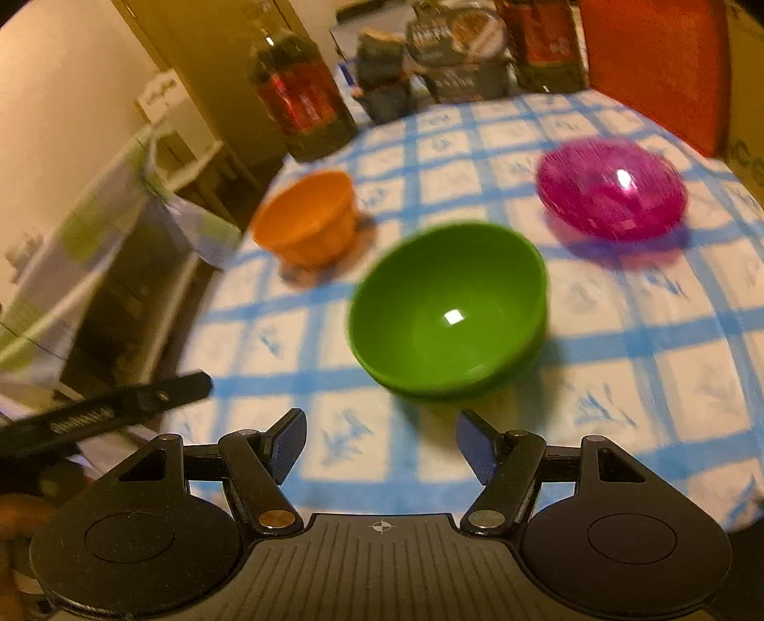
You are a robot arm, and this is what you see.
What does the orange bowl measure across?

4.9 in.

